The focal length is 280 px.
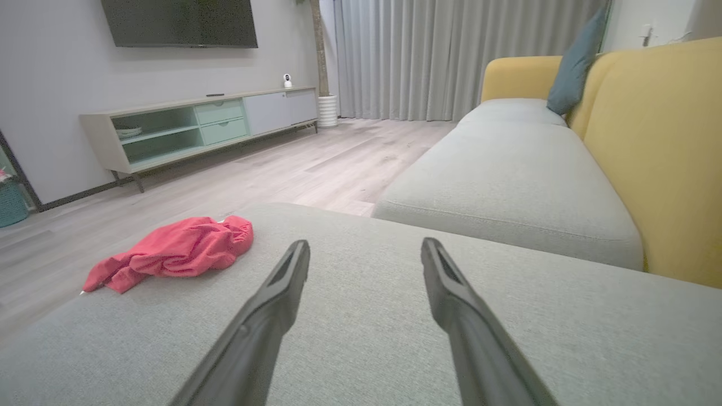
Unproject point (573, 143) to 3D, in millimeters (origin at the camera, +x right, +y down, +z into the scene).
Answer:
(788, -305, 1005)

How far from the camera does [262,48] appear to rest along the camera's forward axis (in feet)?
9.20

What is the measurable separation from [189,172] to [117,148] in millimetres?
537

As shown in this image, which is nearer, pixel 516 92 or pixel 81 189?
pixel 81 189

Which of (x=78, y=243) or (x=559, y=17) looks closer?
(x=78, y=243)

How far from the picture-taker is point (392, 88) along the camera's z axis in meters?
3.73

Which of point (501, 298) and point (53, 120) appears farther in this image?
point (53, 120)

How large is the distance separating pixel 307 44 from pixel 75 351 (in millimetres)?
3869

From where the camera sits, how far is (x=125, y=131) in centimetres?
172.1

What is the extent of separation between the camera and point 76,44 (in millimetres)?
1579

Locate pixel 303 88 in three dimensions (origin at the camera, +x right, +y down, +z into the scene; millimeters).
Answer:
(-614, -1458, 2933)

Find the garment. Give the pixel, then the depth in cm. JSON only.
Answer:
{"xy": [175, 250], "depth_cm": 35.8}

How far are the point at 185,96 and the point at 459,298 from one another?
2.85 metres

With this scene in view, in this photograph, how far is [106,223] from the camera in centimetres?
144.3

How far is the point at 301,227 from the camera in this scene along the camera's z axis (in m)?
0.51

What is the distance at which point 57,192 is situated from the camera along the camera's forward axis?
5.431 ft

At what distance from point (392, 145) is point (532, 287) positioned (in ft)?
7.78

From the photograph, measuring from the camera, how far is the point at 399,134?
3.00m
